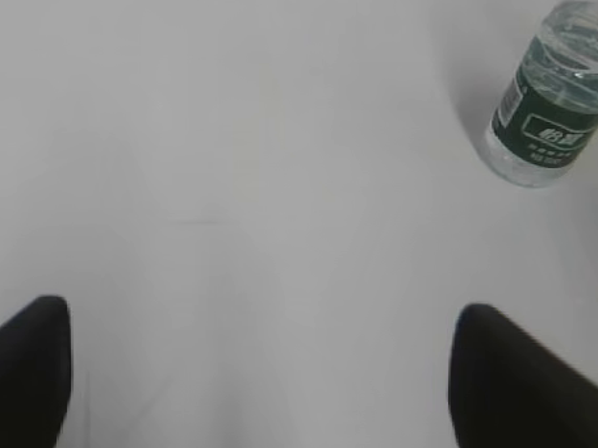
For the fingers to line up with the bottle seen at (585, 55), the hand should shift one hundred seventy-three millimetres to the right.
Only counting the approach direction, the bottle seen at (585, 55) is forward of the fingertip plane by two hundred forty-eight millimetres.
